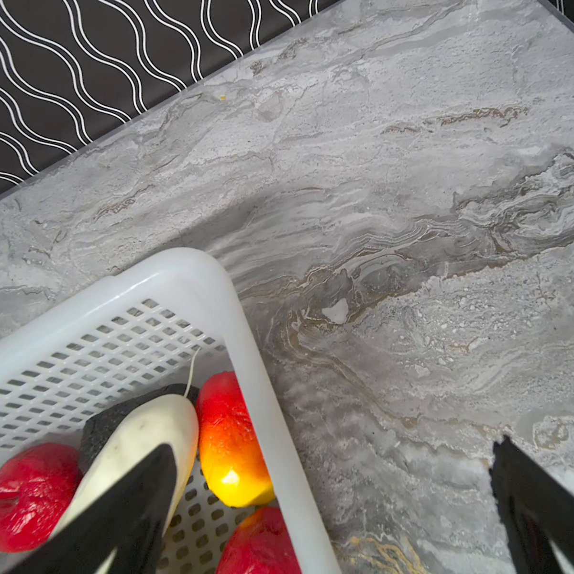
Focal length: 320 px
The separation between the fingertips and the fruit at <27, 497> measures 23 centimetres.
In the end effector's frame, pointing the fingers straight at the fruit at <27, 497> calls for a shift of 19 centimetres left and 11 centimetres down.
